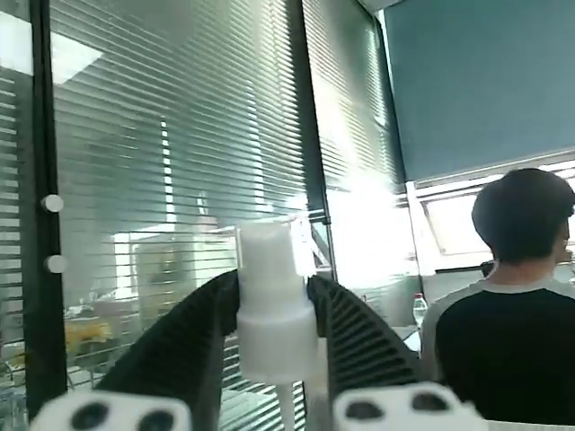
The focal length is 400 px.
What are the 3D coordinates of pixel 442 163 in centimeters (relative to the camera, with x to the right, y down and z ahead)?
(70.8, -25.1, 196.3)

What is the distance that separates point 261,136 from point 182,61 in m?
0.29

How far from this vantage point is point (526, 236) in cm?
80.8

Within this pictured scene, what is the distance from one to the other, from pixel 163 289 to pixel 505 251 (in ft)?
2.29

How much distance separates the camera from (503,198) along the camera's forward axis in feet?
2.74

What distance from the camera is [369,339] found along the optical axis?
0.320 ft

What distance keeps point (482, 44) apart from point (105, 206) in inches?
72.96

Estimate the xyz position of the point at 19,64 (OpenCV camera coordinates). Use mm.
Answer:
(-444, -243, 649)

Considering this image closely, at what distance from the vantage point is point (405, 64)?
2.10 metres

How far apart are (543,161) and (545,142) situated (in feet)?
0.27

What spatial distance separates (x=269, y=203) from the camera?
112.2 centimetres

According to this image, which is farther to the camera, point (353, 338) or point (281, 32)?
point (281, 32)

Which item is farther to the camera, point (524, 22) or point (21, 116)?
point (524, 22)

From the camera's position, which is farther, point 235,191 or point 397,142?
point 397,142

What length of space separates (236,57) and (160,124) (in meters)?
0.36

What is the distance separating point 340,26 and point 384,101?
1.344ft

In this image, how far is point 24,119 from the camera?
2.101 feet

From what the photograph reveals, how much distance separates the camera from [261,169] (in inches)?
44.03

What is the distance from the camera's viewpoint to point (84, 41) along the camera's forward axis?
0.76 m

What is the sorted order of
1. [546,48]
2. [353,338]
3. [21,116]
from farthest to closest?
[546,48]
[21,116]
[353,338]

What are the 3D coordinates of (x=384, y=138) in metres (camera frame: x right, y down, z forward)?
(0.410, -0.354, 1.865)

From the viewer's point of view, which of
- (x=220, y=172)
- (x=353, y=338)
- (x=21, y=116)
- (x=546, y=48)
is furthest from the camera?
(x=546, y=48)

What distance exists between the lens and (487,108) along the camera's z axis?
187.2 cm
